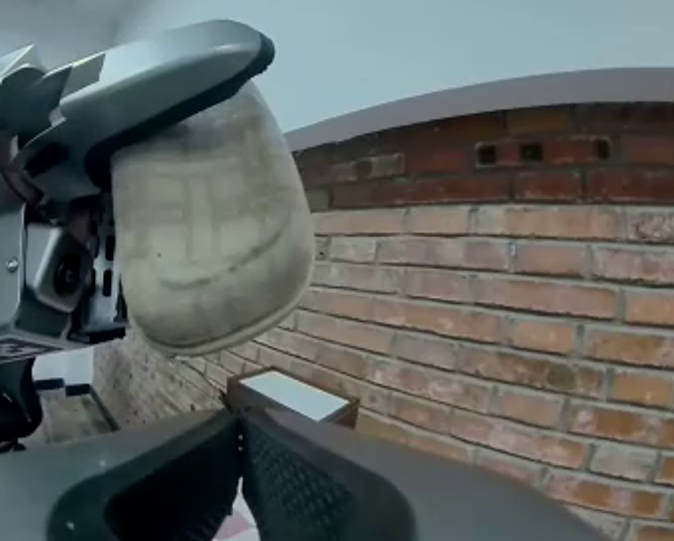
The surface at (x=348, y=219) and the surface at (x=166, y=327): which is further from the camera?
the surface at (x=348, y=219)
Is the surface at (x=211, y=438) nearer than 100 millimetres to the camera or not?
yes
From the camera, how far is the surface at (x=177, y=122)? Roughly is fine. Write numbers in words.
one hundred four millimetres
